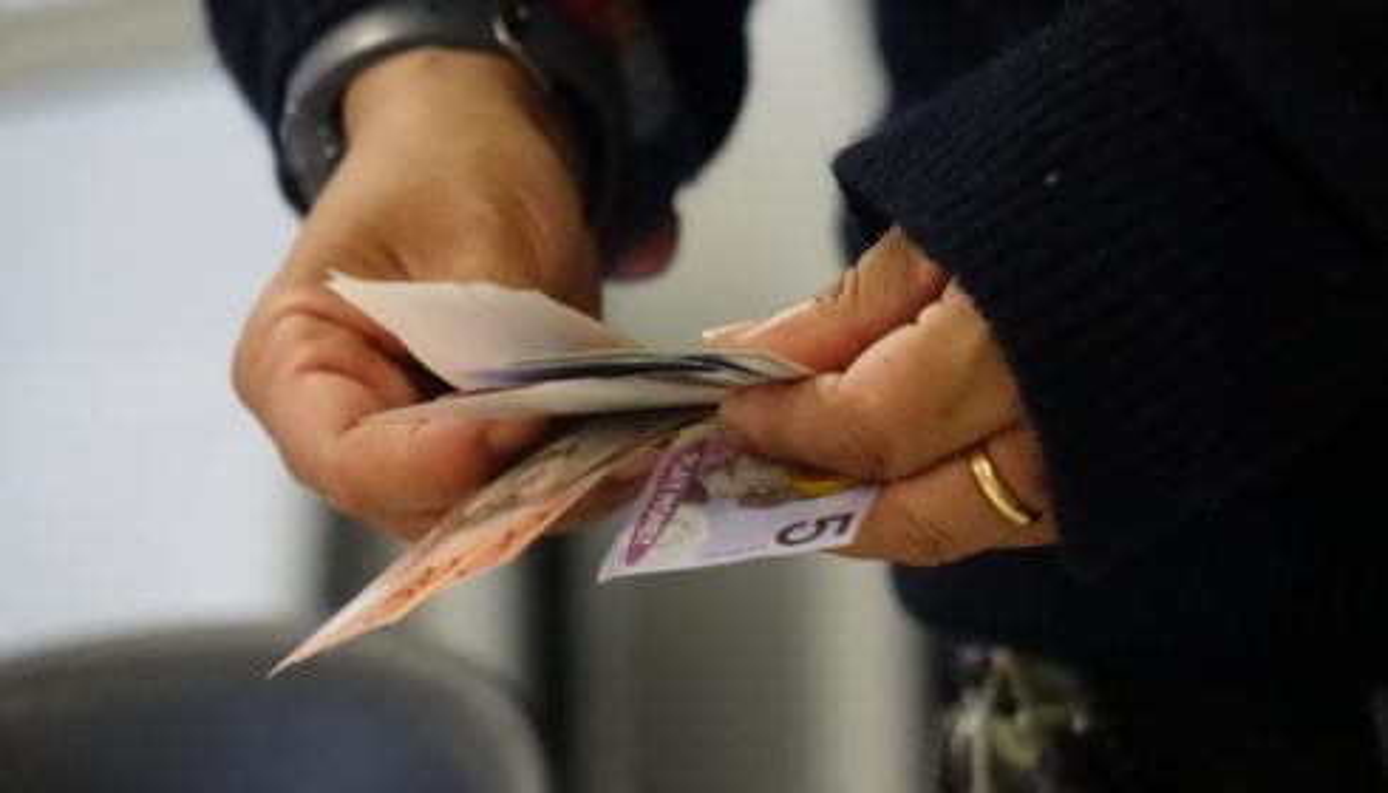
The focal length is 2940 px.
What's the distance from my viewpoint to the gold ring at (998, 491)? [inches] A rough figure will do. Roughly 25 inches from the viewpoint.
Please determine how far apart the spot at pixel (465, 471) and the gold ring at (998, 491) are. [inches] A rough figure will do. I get 5 inches.
The spot at pixel (429, 106) vs the spot at pixel (667, 457): is the first one farther from the camera? Reply YES or NO. YES.
Where along the depth axis is the spot at pixel (344, 451), counting from the camera? [inches] A rough figure will do. Around 28 inches.
